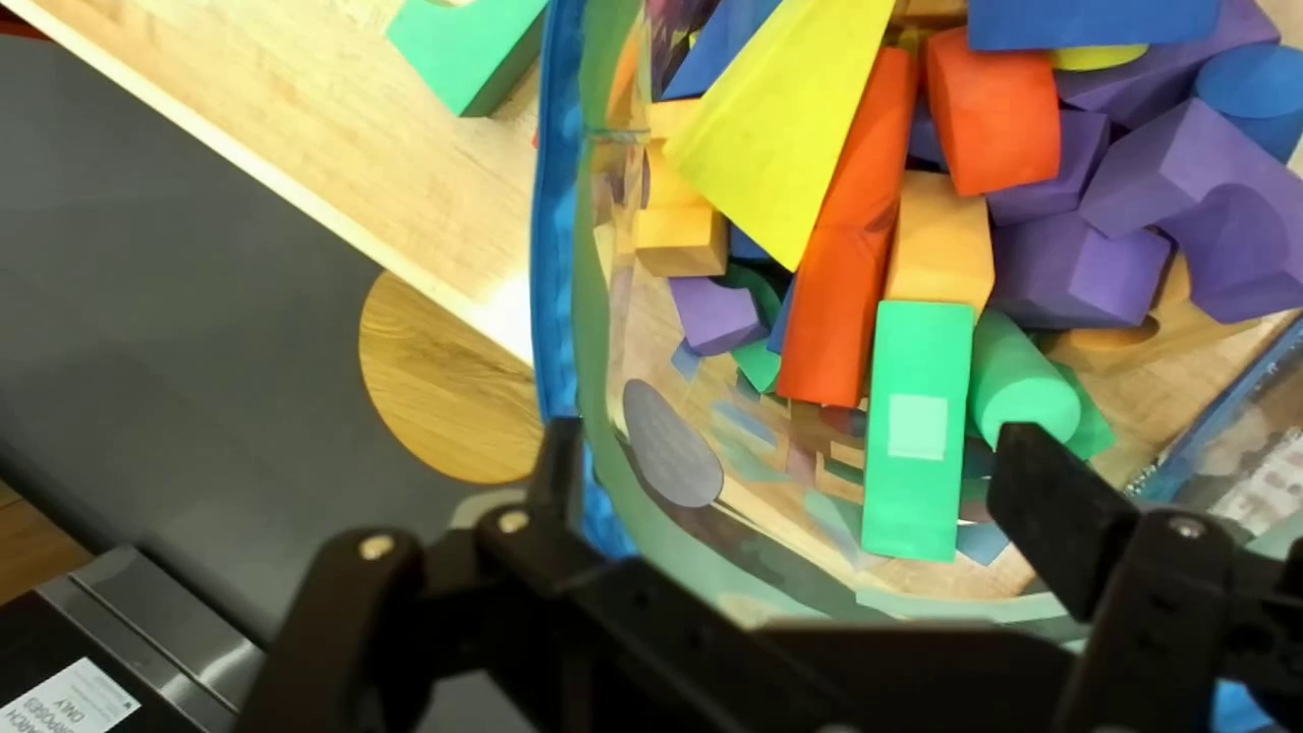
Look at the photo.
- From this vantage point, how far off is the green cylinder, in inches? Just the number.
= 11.4
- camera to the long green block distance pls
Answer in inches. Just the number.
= 11.9
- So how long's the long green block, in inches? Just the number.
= 4.1
